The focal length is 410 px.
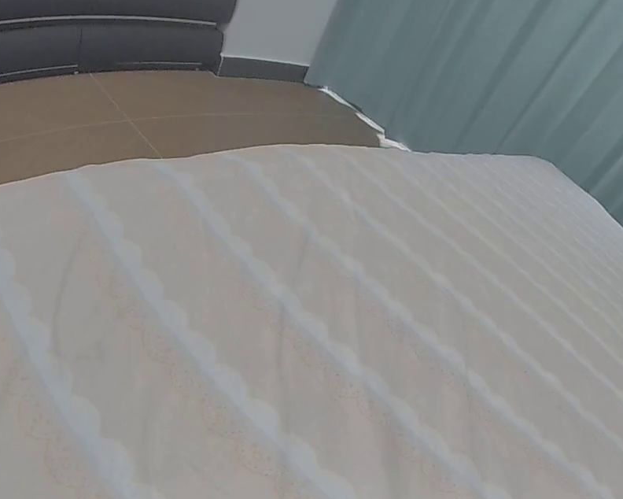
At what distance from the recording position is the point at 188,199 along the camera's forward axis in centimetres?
35.6

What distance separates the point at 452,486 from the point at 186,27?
6.477 ft

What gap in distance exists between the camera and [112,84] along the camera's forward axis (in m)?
1.589

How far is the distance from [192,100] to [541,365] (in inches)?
65.46

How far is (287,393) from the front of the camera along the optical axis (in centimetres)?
24.1

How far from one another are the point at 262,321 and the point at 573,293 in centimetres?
44.5

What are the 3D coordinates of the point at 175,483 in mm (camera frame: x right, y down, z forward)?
(-73, 107, 180)

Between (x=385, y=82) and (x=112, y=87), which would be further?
(x=385, y=82)

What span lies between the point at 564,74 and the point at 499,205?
3.395ft

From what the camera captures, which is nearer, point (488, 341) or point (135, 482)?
point (135, 482)

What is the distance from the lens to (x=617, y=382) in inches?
14.00

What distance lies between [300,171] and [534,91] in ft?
4.326

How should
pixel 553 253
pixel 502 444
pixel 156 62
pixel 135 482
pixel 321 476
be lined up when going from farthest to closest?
pixel 156 62, pixel 553 253, pixel 502 444, pixel 321 476, pixel 135 482

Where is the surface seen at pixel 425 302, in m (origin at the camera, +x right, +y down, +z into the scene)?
(0.101, 0.045, 0.355)

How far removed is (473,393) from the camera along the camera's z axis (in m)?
0.283

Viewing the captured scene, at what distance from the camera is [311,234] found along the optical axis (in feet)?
1.243

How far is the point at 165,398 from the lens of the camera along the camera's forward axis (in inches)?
8.56

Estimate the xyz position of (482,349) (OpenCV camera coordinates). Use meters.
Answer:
(0.148, 0.084, 0.328)

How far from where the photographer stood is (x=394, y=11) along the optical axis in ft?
5.823

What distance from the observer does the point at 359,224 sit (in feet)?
1.380

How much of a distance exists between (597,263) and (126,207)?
0.726m

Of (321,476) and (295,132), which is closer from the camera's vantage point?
(321,476)

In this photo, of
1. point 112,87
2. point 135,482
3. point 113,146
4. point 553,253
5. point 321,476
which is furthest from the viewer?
point 112,87
